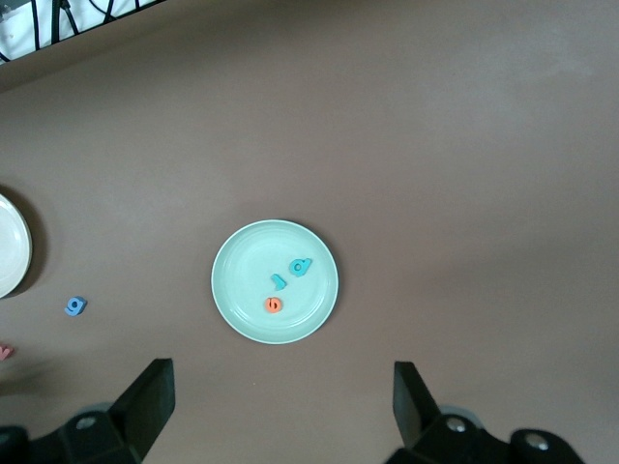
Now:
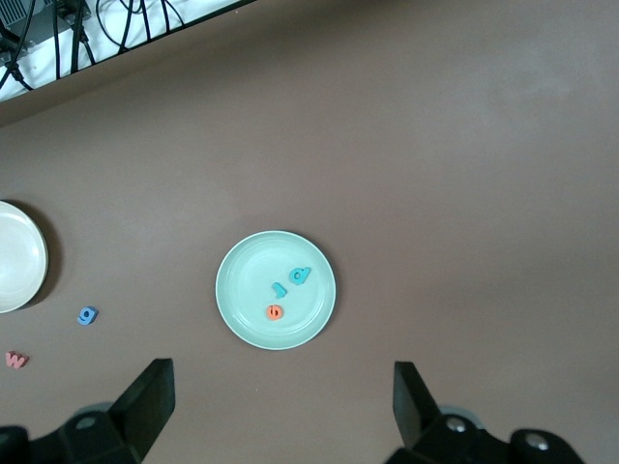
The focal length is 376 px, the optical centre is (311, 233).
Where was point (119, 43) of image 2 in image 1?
[105, 11]
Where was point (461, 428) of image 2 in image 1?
on the gripper
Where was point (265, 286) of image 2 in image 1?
[264, 278]
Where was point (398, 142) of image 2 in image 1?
[408, 127]
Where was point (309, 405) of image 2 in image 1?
[309, 399]
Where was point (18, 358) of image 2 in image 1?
[3, 349]
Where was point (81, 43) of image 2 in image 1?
[62, 10]
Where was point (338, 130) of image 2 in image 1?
[343, 113]
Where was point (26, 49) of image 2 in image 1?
[2, 15]
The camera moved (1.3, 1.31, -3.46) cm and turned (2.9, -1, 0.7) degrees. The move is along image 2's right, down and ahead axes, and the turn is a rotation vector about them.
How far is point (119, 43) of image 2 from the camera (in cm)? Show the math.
In image 1: (105, 11)
Lens distortion: small
Corrected for the turn = (105, 11) rotated by (-2.9, 1, -0.7) degrees = (116, 40)
Disparity in x = 116 - 119 = -3 px, too small to triangulate
Estimated depth ≈ 62.8 cm
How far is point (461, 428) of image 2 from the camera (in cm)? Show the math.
In image 1: it moves with the camera, so can't triangulate
Estimated depth ≈ 10.1 cm
